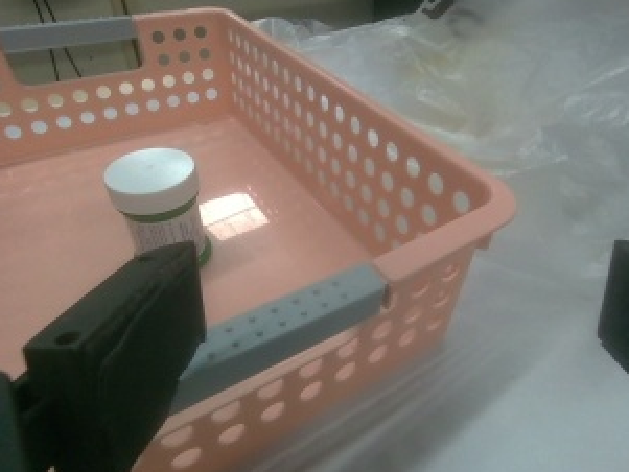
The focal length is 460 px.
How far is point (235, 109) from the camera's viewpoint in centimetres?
37.2

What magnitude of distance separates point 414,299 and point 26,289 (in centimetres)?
19.9

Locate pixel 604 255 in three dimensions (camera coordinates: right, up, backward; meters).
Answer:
(0.171, -0.012, -0.252)

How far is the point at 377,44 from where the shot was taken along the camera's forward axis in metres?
0.450

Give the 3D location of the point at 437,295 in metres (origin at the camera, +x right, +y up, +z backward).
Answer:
(0.048, -0.023, -0.174)

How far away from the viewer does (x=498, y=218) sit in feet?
0.477

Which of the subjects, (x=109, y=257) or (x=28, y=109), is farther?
(x=28, y=109)

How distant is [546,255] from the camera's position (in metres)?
0.253

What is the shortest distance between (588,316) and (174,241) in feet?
0.690

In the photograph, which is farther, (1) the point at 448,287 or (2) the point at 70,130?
(2) the point at 70,130

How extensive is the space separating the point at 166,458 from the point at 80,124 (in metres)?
0.271

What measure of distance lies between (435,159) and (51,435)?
15.7 cm

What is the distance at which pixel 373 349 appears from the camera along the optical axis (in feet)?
0.565

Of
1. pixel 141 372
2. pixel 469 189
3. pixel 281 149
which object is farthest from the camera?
pixel 281 149

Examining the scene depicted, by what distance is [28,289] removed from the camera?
0.244 m

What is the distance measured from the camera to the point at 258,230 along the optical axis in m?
0.273

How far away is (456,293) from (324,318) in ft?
0.285

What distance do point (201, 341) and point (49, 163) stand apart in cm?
29.0

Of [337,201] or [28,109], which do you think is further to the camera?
[28,109]

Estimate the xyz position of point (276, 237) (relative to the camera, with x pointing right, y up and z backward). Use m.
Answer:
(-0.021, -0.001, -0.270)

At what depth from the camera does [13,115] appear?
315 mm

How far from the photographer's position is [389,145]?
0.206m

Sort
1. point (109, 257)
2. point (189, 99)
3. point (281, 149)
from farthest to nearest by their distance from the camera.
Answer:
point (189, 99)
point (281, 149)
point (109, 257)
